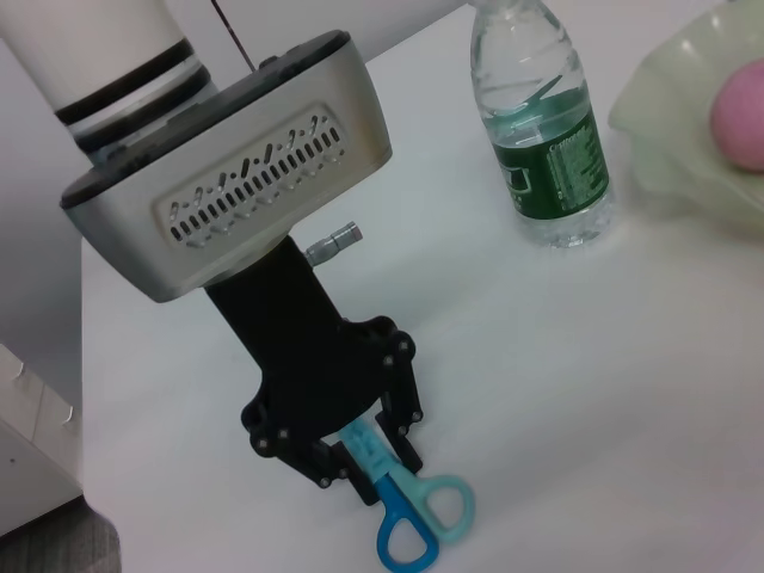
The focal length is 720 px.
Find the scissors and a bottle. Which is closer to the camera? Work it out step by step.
Scissors: pixel (412, 527), depth ≈ 35.4 cm
Bottle: pixel (543, 130), depth ≈ 39.5 cm
Depths: 35.4 < 39.5
Closer to the camera: scissors
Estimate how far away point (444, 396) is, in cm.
40.6
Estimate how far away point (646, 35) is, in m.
0.600
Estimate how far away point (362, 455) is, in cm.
35.9
